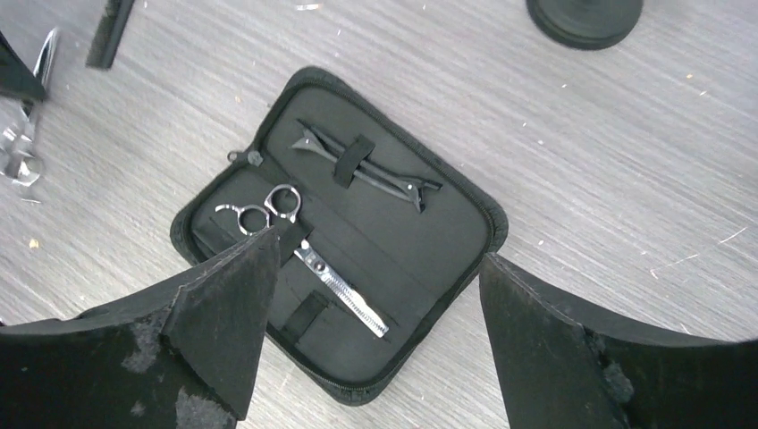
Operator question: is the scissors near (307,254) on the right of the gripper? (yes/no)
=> no
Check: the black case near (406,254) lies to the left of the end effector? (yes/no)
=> no
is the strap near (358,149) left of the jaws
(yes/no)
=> yes
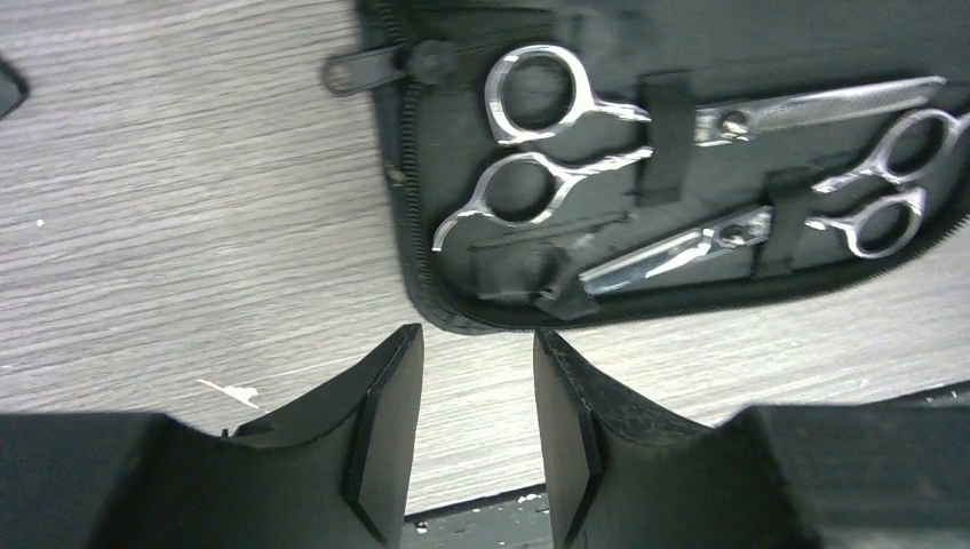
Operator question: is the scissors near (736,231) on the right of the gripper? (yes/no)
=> yes
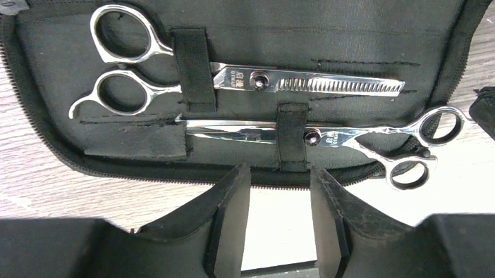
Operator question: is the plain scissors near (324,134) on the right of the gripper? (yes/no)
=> yes
